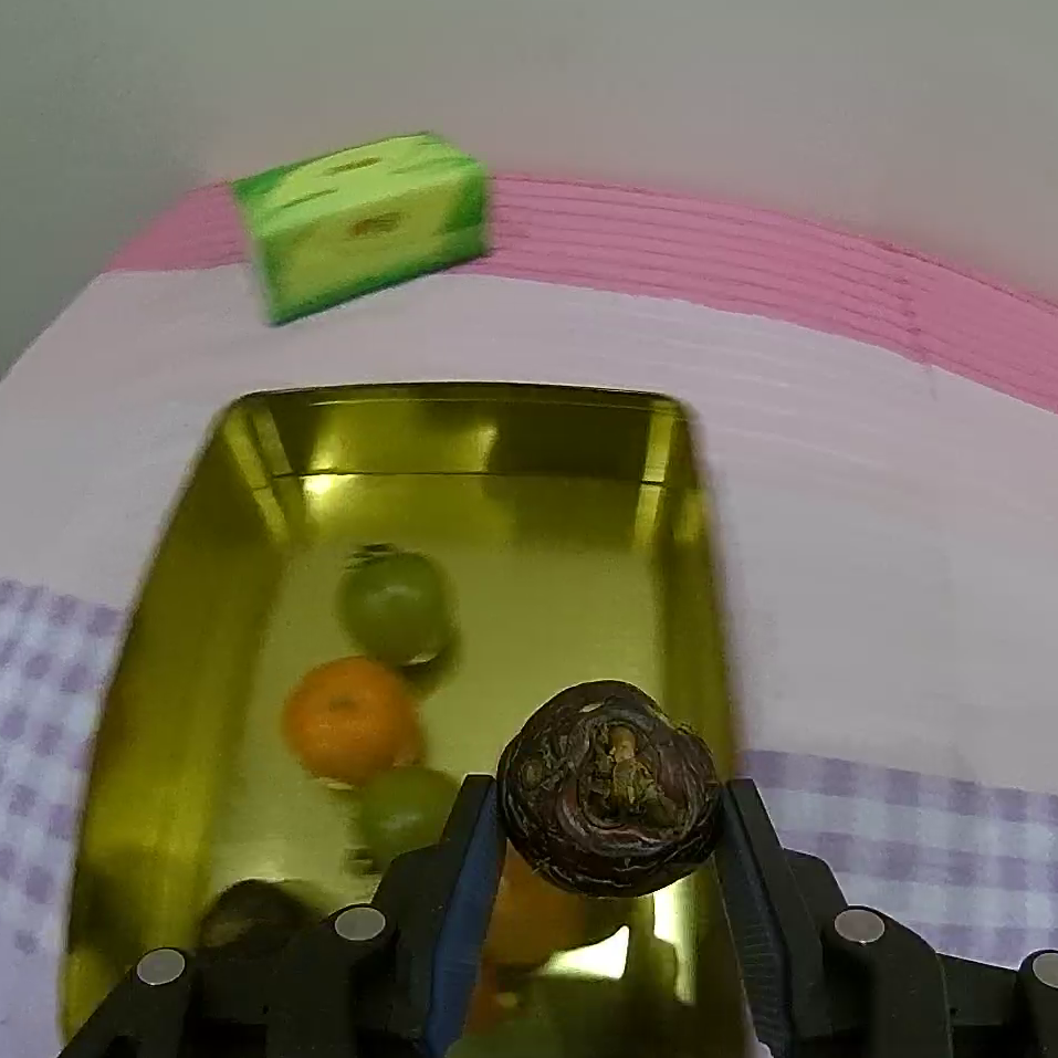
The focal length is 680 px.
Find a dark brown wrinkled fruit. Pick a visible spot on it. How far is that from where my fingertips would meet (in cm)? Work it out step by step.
Where the fingertips would meet: pixel (604, 795), depth ~ 13.1 cm
Dark brown wrinkled fruit: pixel (605, 788), depth ~ 10.3 cm
Ahead = object depth - fingertip depth = 10.3 - 13.1 = -2.8 cm
Right of the fingertips ~ 0.0 cm
Down from the fingertips ~ -0.8 cm
Straight-line distance = sqrt(ahead**2 + right**2 + down**2) = sqrt((-2.8)**2 + 0.0**2 + (-0.8)**2) = 2.9 cm
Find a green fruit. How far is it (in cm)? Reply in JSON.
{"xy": [390, 594], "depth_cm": 20.2}
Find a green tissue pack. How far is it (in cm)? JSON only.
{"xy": [359, 220], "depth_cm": 29.3}
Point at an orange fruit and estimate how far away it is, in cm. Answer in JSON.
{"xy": [347, 714], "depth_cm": 18.0}
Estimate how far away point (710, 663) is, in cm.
19.3
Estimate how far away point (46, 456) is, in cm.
26.0
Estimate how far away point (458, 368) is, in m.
0.303
